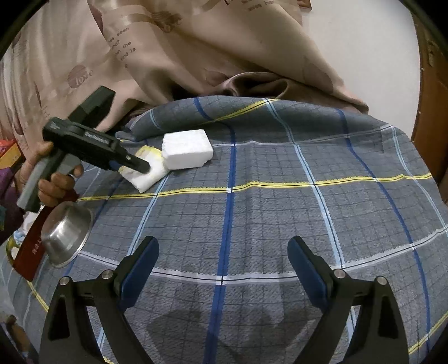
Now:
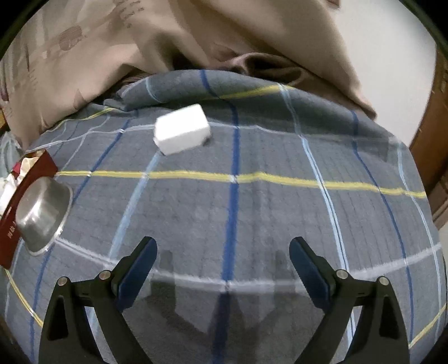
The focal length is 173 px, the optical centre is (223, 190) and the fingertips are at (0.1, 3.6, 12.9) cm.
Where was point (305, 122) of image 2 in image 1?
[296, 130]
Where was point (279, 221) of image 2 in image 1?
[270, 222]
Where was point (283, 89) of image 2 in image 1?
[268, 103]
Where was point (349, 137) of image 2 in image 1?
[342, 135]
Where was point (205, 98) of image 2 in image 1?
[203, 122]
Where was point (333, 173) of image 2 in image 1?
[325, 172]
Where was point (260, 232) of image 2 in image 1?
[252, 232]
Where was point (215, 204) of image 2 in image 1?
[213, 213]
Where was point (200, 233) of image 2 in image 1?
[200, 238]
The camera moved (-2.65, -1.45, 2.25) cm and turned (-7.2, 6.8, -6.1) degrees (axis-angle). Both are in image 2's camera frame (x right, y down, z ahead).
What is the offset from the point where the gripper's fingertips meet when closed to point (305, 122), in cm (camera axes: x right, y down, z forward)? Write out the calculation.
In image 1: (296, 130)
Lens distortion: too large to triangulate
Depth by eye ≈ 23.5 cm
Right of the camera ≈ 13.0 cm
Down from the camera ≈ -10.7 cm
From the fingertips = (right, down, depth) − fingertips = (13.0, -10.7, 23.5) − (0.1, 3.6, 12.9) = (12.9, -14.3, 10.6) cm
Would the fingertips close on that exact spot? no
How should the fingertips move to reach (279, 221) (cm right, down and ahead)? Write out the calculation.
In image 1: (270, 222)
Lens distortion: small
Without the rotation = (270, 222) rotated by (7.2, -6.8, 6.1) degrees = (246, 203)
Disparity in x = 246 − 279 = -33 px
Pixels from centre = 246 − 223 = 23 px
Depth = (focal length × move right − pixels from centre × move ahead) / disparity = (173 × (-2.65) − 23 × 2.25) / (-33) = (-458.45 − 51.75) / (-33) = -510.2 / (-33) = 15.5 cm
Right of the camera ≈ 5.3 cm
Down from the camera ≈ 3.0 cm
From the fingertips = (right, down, depth) − fingertips = (5.3, 3.0, 15.5) − (0.1, 3.6, 12.9) = (5.2, -0.6, 2.6) cm
Would the fingertips close on that exact spot? no
